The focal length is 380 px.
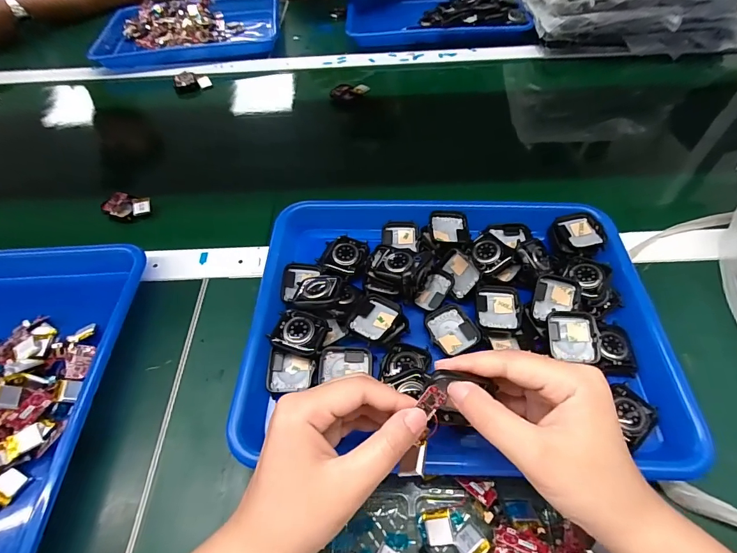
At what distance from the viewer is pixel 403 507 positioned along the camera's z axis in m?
0.268

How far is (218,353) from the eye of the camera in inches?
13.81

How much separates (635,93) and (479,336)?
2.140ft

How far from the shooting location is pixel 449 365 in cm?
22.8

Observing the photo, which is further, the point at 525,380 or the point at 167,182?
the point at 167,182

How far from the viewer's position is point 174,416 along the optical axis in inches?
12.32

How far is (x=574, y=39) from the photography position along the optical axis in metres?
0.611

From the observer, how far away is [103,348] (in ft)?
1.067

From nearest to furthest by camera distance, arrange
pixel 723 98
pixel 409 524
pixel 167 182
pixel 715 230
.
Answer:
pixel 409 524 → pixel 715 230 → pixel 723 98 → pixel 167 182

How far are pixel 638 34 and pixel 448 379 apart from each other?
69.5 centimetres

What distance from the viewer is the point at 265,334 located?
12.16 inches

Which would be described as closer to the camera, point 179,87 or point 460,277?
point 460,277

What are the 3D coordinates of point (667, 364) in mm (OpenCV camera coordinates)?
(224, 66, 285)

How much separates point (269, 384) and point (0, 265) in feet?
1.376

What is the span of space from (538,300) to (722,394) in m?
0.176

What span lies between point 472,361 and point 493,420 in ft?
0.108

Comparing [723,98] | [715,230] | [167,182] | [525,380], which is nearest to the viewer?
[525,380]

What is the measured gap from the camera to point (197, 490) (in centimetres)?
27.8

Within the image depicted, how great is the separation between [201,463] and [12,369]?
0.565 feet

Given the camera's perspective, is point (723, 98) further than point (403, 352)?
Yes

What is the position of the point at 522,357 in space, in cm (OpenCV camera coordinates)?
(8.6, 4.5, 21.3)

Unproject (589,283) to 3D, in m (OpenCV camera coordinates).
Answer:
(0.186, 0.006, 0.321)

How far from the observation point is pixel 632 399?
284 mm
